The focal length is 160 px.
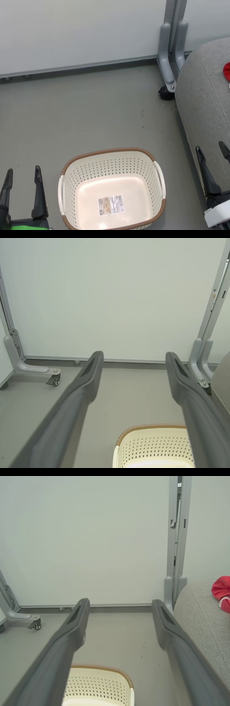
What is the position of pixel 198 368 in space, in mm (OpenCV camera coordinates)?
(469, 88, 844)

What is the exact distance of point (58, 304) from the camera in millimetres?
741

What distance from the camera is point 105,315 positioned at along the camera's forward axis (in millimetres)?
764

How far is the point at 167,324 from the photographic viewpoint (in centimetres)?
78.3

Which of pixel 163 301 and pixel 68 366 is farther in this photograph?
pixel 68 366

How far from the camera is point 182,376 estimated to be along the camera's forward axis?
8.2cm

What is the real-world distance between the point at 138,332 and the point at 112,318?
15.6 centimetres

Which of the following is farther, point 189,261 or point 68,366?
point 68,366

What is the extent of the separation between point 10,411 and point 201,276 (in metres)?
1.021

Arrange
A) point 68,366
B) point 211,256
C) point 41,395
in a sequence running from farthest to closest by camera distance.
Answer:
1. point 68,366
2. point 41,395
3. point 211,256

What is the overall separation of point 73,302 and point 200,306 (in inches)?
24.22

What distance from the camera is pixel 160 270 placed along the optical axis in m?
0.655

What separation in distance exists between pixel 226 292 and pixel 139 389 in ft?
2.092

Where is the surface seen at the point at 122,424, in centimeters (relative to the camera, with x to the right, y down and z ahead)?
(3.3, 29.0, 63.8)

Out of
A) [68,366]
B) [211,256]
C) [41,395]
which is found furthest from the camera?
[68,366]

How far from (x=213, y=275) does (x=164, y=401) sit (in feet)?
2.071

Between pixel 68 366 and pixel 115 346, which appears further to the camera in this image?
pixel 68 366

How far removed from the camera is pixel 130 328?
31.39 inches

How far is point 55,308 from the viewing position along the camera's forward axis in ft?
2.459

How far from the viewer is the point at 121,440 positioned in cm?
42.7

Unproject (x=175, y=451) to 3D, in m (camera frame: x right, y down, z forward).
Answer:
(0.198, 0.324, 0.499)

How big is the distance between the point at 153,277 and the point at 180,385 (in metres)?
0.701

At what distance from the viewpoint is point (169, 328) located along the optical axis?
31.26 inches
